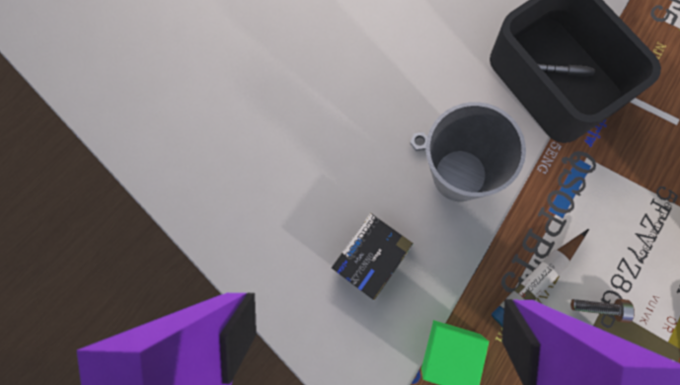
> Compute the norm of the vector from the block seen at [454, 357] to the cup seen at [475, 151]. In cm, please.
18.2
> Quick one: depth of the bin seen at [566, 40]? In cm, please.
41.2
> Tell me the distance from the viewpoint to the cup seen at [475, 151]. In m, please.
0.397
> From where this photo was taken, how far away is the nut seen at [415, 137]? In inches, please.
16.2
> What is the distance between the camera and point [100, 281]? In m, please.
1.378
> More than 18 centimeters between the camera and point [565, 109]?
Yes
